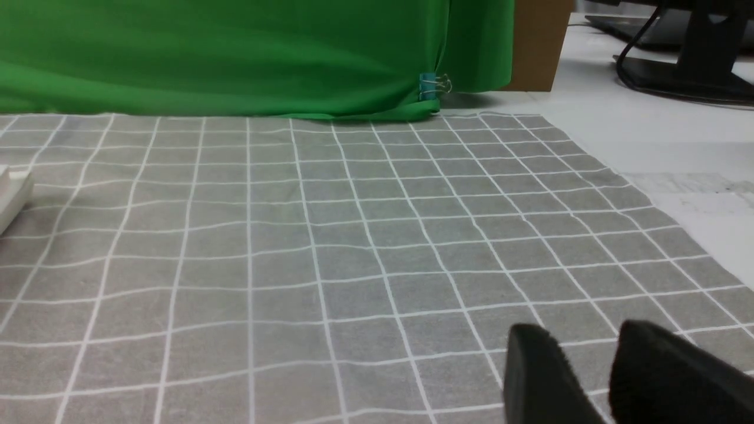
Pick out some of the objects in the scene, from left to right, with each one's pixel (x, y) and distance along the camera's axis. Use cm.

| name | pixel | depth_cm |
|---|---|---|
| white plastic object | [16, 188] | 37.9 |
| green cloth | [307, 59] | 56.4 |
| blue binder clip | [430, 85] | 59.3 |
| brown cardboard box | [540, 28] | 67.6 |
| black monitor stand | [710, 50] | 72.8 |

